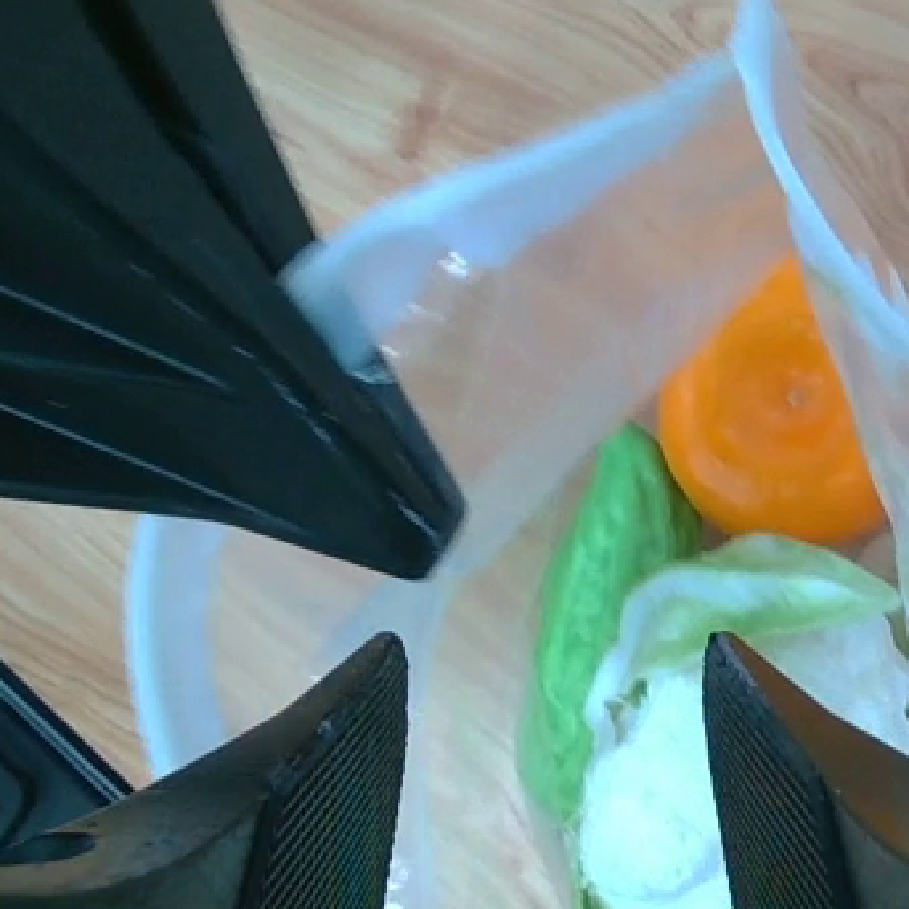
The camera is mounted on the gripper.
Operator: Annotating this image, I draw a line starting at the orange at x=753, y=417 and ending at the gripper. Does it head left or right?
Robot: left
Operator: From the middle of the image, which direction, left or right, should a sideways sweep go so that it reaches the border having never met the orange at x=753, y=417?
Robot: left
